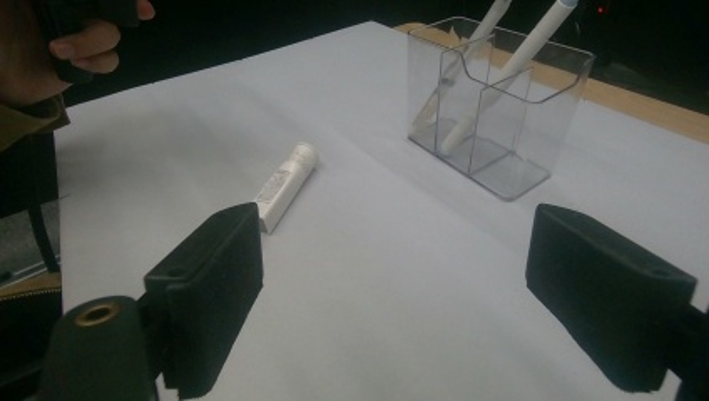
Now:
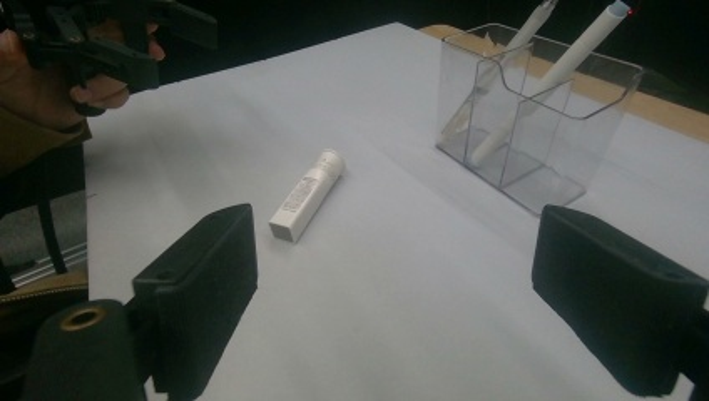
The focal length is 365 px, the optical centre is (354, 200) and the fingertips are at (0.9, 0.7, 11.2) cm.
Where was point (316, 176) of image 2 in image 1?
[290, 169]
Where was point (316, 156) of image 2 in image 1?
[290, 149]
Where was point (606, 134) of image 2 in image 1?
[564, 119]
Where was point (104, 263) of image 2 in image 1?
[79, 264]
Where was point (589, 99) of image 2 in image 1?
[547, 86]
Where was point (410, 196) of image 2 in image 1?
[383, 185]
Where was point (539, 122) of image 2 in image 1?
[502, 110]
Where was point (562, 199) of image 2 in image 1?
[528, 184]
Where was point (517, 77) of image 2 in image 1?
[481, 68]
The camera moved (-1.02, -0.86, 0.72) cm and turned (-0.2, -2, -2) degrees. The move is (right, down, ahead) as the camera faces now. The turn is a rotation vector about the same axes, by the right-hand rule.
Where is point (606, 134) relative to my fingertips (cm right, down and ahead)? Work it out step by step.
Match in image 1: (564, 119)
Lens distortion: small
With the camera's turn undone = (564, 119) rotated by (0.2, 2, 2) degrees = (584, 124)
Shift in x = 584 - 606 = -22 px
Pixels from centre = 584 - 354 = 230 px
Depth = (focal length · move right - pixels from centre · move ahead) / shift = (365 · (-1.02) - 230 · 0.72) / (-22) = (-372.3 - 165.6) / (-22) = -537.9 / (-22) = 24.4 cm
Right of the camera ≈ 17.0 cm
Down from the camera ≈ -4.5 cm
From the fingertips = (right, down, depth) - fingertips = (17.0, -4.5, 24.4) - (0.9, 0.7, 11.2) = (16.1, -5.2, 13.2) cm
Would the fingertips close on that exact spot? no
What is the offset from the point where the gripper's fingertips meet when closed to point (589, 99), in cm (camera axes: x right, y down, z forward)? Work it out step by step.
Match in image 1: (547, 86)
Lens distortion: small
With the camera's turn undone = (547, 86) rotated by (0.2, 2, 2) degrees = (568, 90)
Shift in x = 568 - 589 = -21 px
Pixels from centre = 568 - 354 = 214 px
Depth = (focal length · move right - pixels from centre · move ahead) / shift = (365 · (-1.02) - 214 · 0.72) / (-21) = (-372.3 - 154.08) / (-21) = -526.38 / (-21) = 25.1 cm
Right of the camera ≈ 16.4 cm
Down from the camera ≈ -7.0 cm
From the fingertips = (right, down, depth) - fingertips = (16.4, -7.0, 25.1) - (0.9, 0.7, 11.2) = (15.5, -7.7, 13.9) cm
Would the fingertips close on that exact spot? no
